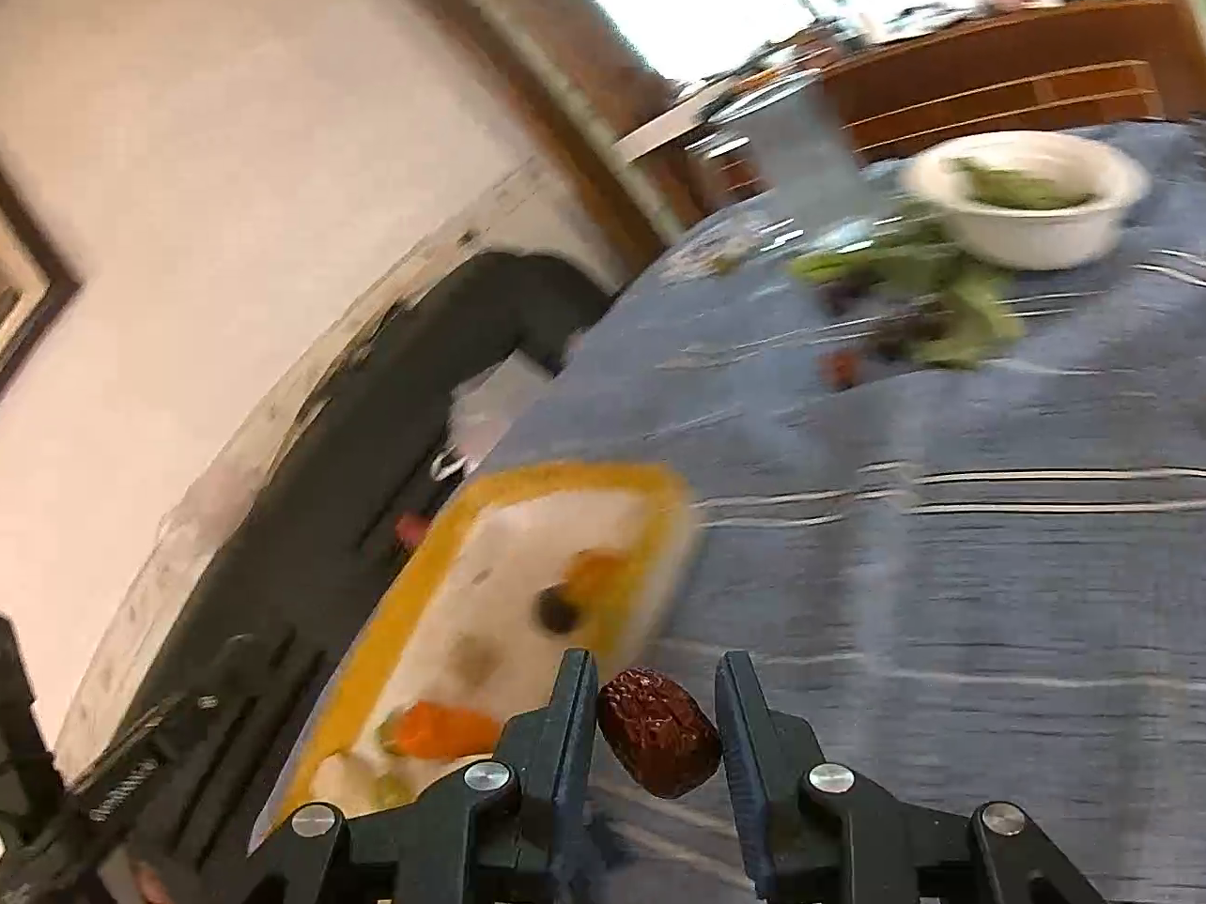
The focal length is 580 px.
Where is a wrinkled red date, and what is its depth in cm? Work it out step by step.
Pixel: (659, 745)
Edges: (618, 761), (696, 701)
Apparent size = √((696 - 618)² + (761 - 701)²) = 98 px
Physical size ≈ 1.9 cm
Depth = focal length × physical size / apparent size = 580 × 1.9 / 98 = 11.2 cm
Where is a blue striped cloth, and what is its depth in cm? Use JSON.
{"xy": [1035, 621], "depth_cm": 16.3}
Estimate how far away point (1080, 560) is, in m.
0.163
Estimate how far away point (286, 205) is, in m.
1.063
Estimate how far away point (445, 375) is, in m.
1.175
